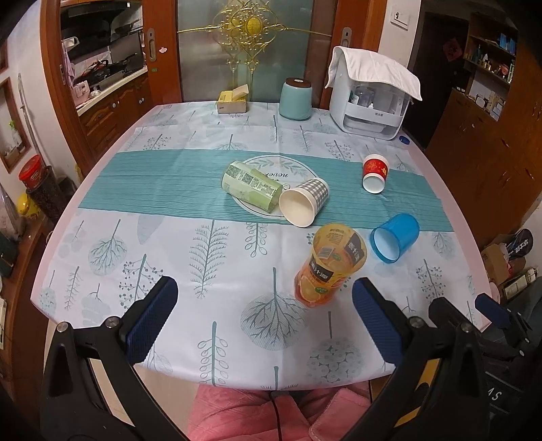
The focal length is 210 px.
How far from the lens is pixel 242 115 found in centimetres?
67.5

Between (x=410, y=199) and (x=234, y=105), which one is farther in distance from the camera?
(x=234, y=105)

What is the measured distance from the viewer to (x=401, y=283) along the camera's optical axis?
31.4 centimetres

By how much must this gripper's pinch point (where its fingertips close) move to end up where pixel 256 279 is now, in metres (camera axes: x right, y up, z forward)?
(-0.015, -0.067, 0.184)

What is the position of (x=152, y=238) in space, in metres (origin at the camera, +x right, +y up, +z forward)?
(-0.210, -0.047, 0.343)

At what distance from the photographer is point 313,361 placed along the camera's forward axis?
235 millimetres

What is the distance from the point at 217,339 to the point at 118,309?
17.4cm

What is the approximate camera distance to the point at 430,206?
0.454m

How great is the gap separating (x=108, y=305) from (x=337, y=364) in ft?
1.230

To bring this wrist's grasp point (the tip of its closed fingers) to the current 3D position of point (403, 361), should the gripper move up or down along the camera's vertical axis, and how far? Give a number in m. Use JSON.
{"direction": "down", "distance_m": 0.016}

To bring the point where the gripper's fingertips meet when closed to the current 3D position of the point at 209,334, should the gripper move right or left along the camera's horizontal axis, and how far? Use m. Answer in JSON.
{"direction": "left", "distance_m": 0.080}

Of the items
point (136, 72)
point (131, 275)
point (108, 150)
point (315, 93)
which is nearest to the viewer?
point (131, 275)

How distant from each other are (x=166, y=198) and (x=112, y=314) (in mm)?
260

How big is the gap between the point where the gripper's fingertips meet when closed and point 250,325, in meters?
0.187

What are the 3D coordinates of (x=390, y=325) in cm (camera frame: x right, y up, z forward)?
(5.3, -4.7, 6.7)

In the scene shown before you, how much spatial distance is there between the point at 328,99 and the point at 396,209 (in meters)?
0.574

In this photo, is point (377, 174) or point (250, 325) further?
point (377, 174)

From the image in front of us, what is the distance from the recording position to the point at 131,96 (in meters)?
1.394

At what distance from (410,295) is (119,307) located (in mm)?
512

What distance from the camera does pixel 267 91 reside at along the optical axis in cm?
78.4

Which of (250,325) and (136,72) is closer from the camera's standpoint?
(250,325)

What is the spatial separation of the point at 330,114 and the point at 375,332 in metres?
0.839

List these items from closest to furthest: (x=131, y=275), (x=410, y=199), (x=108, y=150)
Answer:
(x=131, y=275) < (x=410, y=199) < (x=108, y=150)

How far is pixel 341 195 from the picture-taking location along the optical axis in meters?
0.449

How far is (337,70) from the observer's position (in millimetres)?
578

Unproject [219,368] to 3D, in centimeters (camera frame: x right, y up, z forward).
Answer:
(-6.4, -21.2, 22.1)

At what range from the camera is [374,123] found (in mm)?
618
